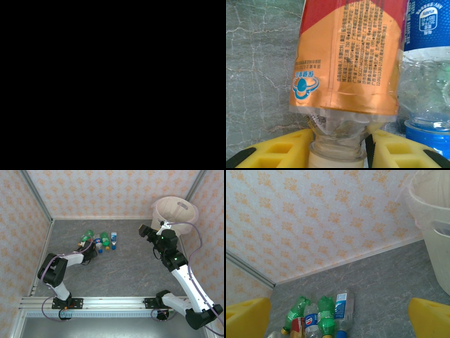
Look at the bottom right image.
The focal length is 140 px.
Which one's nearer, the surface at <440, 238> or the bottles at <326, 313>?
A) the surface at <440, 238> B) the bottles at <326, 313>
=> A) the surface at <440, 238>
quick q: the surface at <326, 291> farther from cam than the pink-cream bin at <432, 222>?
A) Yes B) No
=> A) Yes
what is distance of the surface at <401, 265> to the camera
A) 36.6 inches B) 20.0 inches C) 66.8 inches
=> B) 20.0 inches
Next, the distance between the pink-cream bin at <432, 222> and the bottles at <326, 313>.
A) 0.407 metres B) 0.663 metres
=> A) 0.407 metres
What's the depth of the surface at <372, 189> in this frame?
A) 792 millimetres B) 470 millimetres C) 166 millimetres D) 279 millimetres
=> B) 470 millimetres
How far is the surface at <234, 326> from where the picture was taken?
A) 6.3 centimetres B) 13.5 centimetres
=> A) 6.3 centimetres
